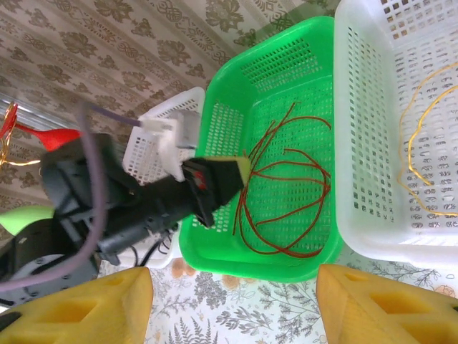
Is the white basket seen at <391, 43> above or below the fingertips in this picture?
above

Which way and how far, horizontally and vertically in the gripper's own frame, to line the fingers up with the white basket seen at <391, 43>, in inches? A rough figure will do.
right by 9 in; up by 3 in

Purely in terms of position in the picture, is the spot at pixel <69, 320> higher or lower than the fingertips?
lower

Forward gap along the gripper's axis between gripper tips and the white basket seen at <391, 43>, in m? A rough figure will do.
0.37 m

